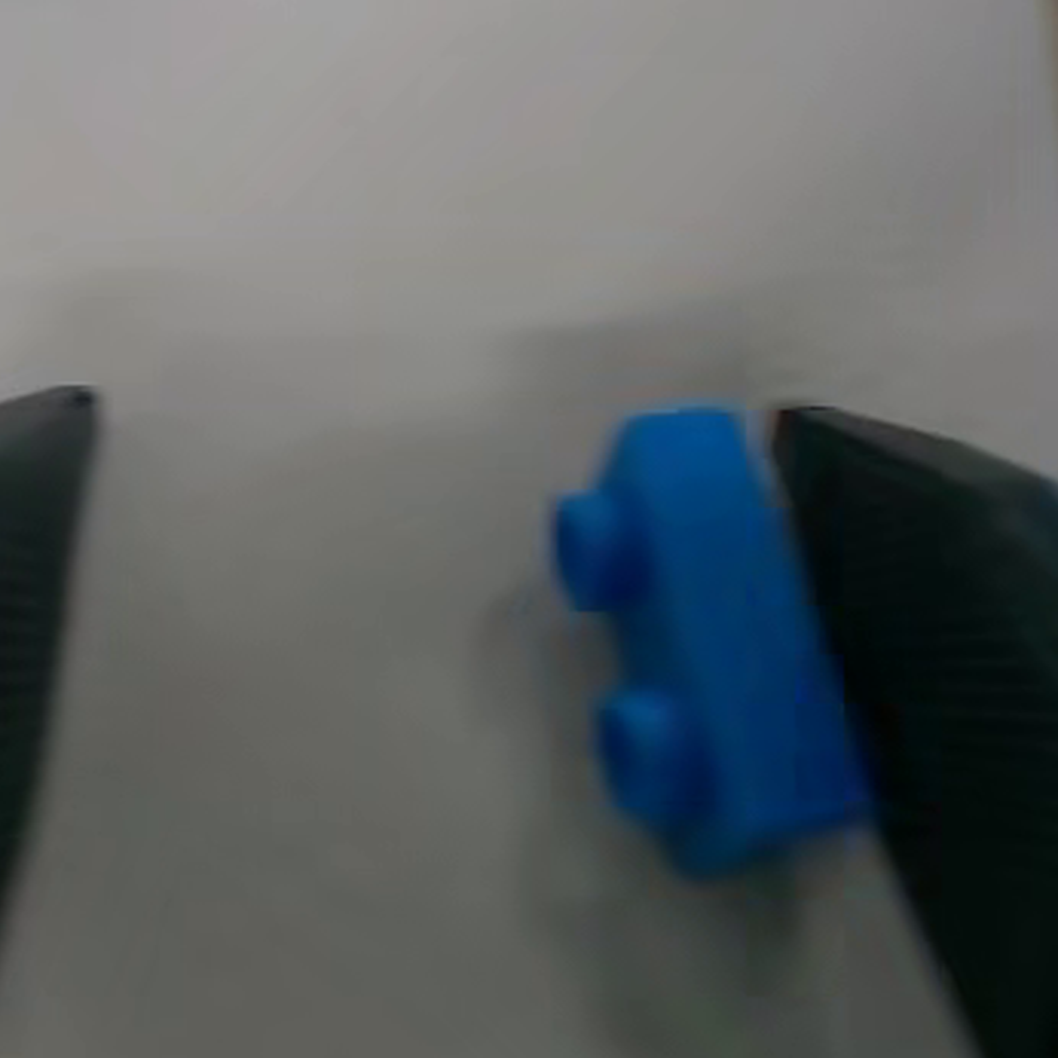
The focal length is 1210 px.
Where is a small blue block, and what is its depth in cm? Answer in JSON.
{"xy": [707, 640], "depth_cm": 8.2}
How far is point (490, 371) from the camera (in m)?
0.106
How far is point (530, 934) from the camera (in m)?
0.082
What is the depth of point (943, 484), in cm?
7.8
